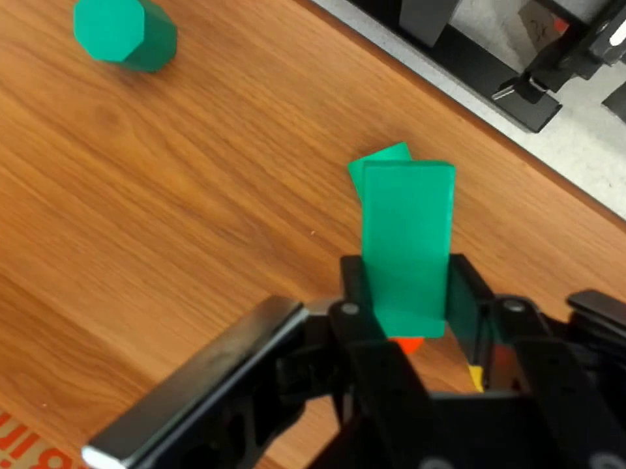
How far away does the point at (354, 350) sit from the point where this was shot (cm)? Just the number. -> 10.2
Is the bar at (407, 221) less than 9 centimeters away from where the picture was taken? Write 1 for yes and 0 for no. -> 0
Check which of the point at (47, 247) and the point at (339, 324) is farther from the camera. -> point at (47, 247)
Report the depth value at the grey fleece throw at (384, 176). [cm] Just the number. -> can't see any grey fleece throw
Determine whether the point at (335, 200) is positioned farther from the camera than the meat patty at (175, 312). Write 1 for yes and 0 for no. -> not in the image
